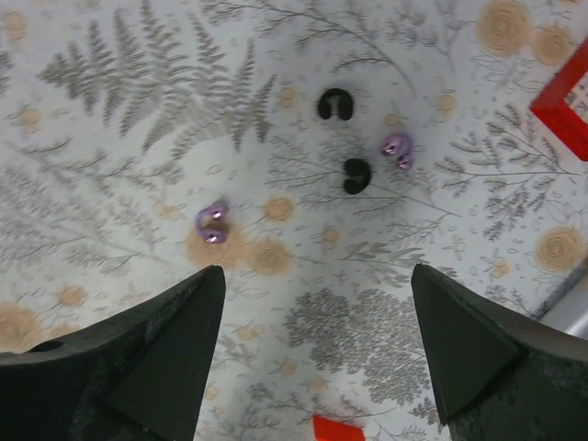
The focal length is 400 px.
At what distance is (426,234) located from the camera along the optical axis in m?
0.31

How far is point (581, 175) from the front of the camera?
0.988ft

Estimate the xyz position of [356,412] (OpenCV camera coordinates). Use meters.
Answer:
(0.055, 0.170, 0.345)

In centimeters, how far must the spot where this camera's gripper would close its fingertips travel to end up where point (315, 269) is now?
16.6

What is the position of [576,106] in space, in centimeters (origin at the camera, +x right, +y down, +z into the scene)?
(21.6, -8.8, 28.8)

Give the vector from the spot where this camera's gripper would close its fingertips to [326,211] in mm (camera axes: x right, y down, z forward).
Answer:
(16, -27, 154)

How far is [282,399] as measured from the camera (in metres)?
0.34

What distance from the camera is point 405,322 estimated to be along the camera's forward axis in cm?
32.6

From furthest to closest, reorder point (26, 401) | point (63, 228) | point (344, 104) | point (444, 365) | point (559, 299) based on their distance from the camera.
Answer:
1. point (559, 299)
2. point (63, 228)
3. point (344, 104)
4. point (444, 365)
5. point (26, 401)

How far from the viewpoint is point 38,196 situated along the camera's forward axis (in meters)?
0.30

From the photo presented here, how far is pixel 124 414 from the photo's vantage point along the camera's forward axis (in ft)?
0.25

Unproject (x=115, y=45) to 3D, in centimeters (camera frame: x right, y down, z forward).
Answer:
(-12.0, -11.8, 27.5)

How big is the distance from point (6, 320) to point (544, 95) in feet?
1.45

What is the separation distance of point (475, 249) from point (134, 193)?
267mm

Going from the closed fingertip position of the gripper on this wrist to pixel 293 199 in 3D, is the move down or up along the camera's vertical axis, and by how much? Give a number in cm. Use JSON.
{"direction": "up", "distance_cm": 3.6}

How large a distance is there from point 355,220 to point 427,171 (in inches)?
2.64

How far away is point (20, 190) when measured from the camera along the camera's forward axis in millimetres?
295

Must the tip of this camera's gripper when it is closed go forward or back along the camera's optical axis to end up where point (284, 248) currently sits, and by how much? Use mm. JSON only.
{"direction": "forward", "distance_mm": 160}

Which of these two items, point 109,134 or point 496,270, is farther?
point 496,270

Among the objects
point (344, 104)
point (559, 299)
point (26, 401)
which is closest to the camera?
point (26, 401)

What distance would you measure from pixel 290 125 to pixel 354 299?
14.6cm

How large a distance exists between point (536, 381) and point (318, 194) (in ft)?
0.80

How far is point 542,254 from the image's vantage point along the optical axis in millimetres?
315

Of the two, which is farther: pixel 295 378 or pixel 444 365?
pixel 295 378

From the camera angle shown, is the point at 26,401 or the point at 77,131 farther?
the point at 77,131

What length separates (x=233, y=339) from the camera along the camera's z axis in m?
0.33

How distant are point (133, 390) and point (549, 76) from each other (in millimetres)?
334
